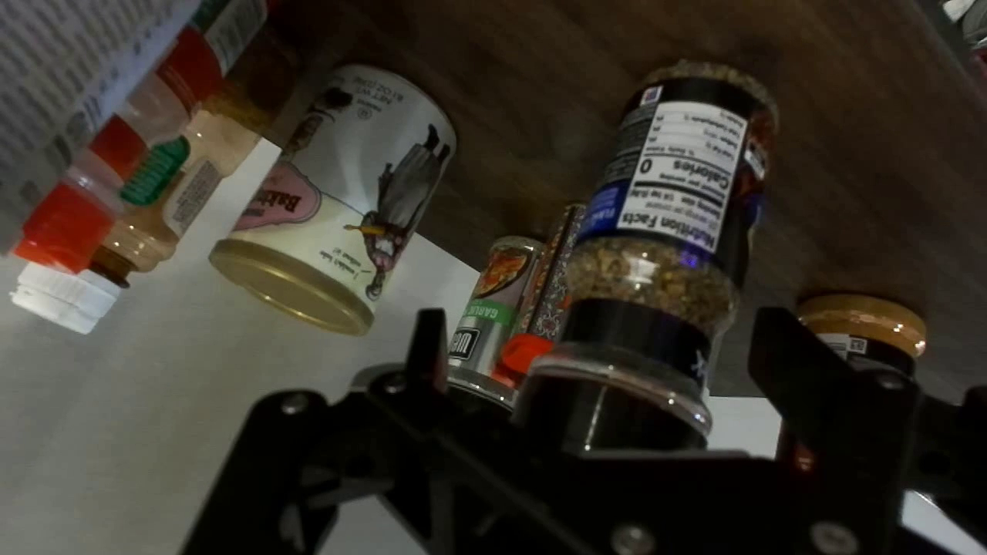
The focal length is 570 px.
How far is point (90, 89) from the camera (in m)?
0.109
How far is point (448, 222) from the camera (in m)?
0.355
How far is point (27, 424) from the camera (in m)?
0.350
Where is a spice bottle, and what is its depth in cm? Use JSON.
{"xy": [670, 185], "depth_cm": 16.3}
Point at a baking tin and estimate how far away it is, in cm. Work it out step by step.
Pixel: (347, 185)
Opposite edges: (281, 157), (411, 237)
Span in pixels = √((411 - 281)² + (237 - 157)²) = 153 px
Real span ≈ 6.0 cm
Depth = focal length × real span / span in pixels = 570 × 6.0 / 153 = 22.4 cm
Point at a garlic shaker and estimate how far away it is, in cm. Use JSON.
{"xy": [493, 297], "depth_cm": 31.3}
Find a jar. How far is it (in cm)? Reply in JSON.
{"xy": [864, 327], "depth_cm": 25.4}
